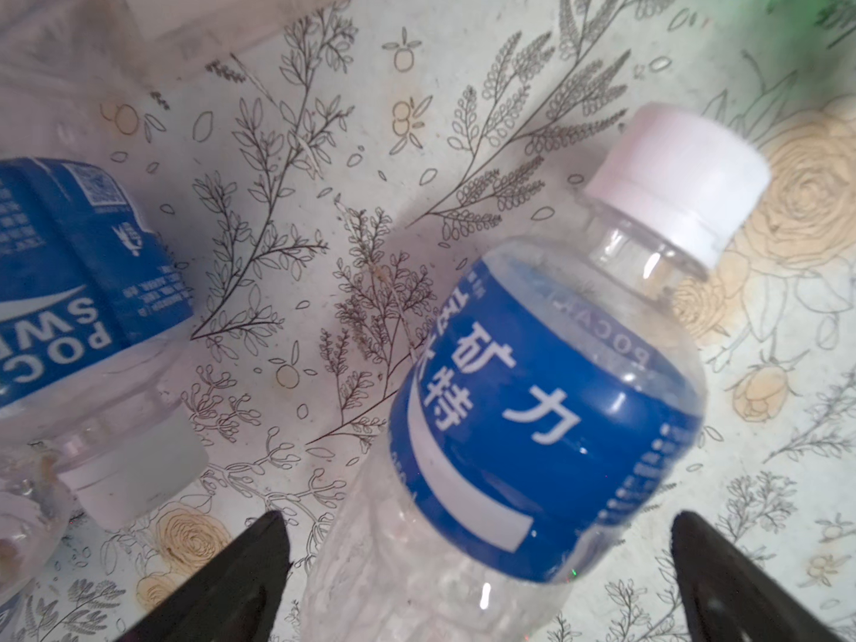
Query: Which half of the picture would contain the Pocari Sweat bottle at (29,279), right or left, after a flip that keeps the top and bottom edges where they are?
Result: Right.
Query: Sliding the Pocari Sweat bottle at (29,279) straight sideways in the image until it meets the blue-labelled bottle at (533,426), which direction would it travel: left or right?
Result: Right.
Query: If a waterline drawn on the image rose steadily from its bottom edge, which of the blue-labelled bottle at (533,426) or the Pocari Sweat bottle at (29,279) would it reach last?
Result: The Pocari Sweat bottle.
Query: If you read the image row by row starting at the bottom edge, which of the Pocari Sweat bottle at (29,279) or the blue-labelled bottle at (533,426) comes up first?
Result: The blue-labelled bottle.
